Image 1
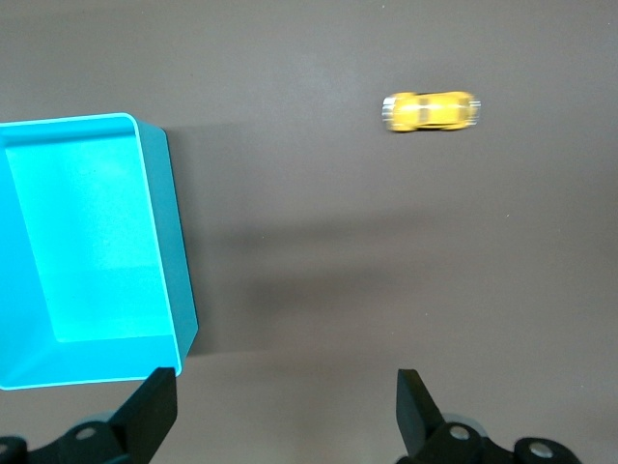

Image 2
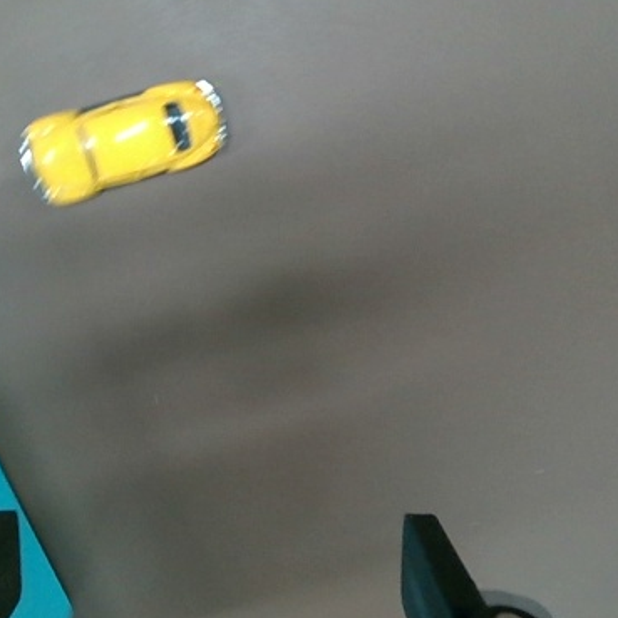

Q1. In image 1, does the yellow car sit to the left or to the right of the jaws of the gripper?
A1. right

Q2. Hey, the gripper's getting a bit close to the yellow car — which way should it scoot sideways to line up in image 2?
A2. left

